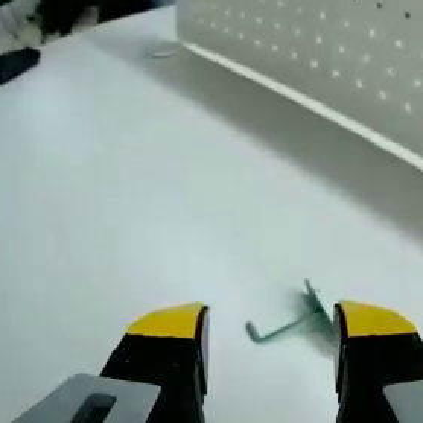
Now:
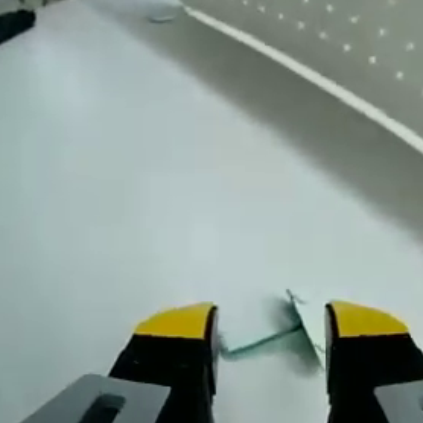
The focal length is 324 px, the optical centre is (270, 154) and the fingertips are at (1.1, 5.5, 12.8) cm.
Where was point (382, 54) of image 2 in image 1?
[367, 78]
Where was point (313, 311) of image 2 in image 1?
[327, 298]
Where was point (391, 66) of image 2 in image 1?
[375, 88]
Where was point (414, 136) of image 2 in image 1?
[399, 147]
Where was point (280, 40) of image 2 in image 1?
[275, 70]
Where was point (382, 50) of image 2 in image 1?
[367, 75]
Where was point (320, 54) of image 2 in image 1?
[312, 80]
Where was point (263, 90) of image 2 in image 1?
[264, 117]
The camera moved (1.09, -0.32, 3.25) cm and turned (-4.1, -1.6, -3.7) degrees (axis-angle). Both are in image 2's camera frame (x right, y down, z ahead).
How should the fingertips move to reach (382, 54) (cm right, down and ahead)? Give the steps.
Match in image 1: (367, 78)
Lens distortion: too large to triangulate
Depth by eye: about 23.5 cm
Right of the camera: about 8.8 cm
Down from the camera: about -7.9 cm
Offset = (right, down, depth) - fingertips = (8.8, -7.9, 23.5) - (1.1, 5.5, 12.8) = (7.7, -13.4, 10.7) cm
Would the fingertips close on that exact spot? no
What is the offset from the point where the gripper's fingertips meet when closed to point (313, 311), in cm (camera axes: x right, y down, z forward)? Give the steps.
Match in image 1: (327, 298)
Lens distortion: large, but it mostly cancels out here
With the camera's turn undone = (327, 298) rotated by (4.1, 1.6, 3.7) degrees = (326, 275)
Parallax in y = 275 - 311 = -36 px
Pixels from centre = 275 - 154 = 121 px
Depth = (focal length * move down - pixels from centre * move ahead) / parallax = (324 * (-0.32) - 121 * 3.25) / (-36) = (-103.68 - 393.25) / (-36) = -496.93 / (-36) = 13.8 cm
Right of the camera: about 2.0 cm
Down from the camera: about 7.3 cm
Offset = (right, down, depth) - fingertips = (2.0, 7.3, 13.8) - (1.1, 5.5, 12.8) = (0.9, 1.8, 1.0) cm
Would the fingertips close on that exact spot? maybe
